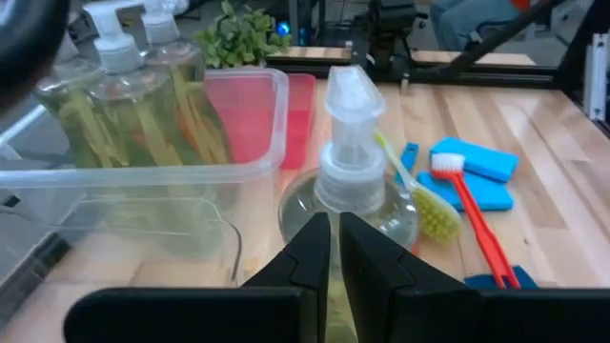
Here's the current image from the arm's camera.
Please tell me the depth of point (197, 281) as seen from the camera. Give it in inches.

~11.9 in.

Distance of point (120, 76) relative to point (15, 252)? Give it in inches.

~9.0 in.

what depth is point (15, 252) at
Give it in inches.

~11.8 in.

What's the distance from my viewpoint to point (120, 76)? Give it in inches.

~8.5 in.

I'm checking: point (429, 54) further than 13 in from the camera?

Yes.

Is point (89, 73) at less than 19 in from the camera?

Yes.

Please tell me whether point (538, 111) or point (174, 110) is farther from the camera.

Point (538, 111).

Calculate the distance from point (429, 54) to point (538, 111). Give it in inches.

~10.6 in.

